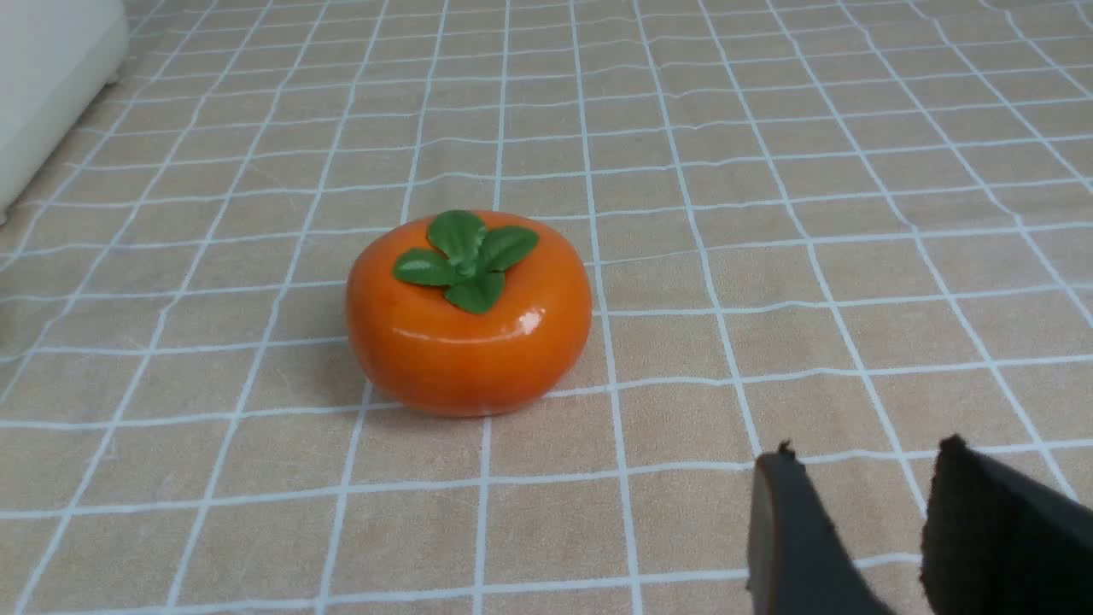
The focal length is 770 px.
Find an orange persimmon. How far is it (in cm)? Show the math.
Pixel: (468, 334)
Edge pixels: (346, 313), (592, 313)
Span in pixels = 592 - 346 = 246 px
Physical span ≈ 8.6 cm
Depth = focal length · physical span / span in pixels = 770 · 8.6 / 246 = 26.9 cm
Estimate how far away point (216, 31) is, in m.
0.601
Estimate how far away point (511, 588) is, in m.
0.240
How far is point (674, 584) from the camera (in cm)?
23.7
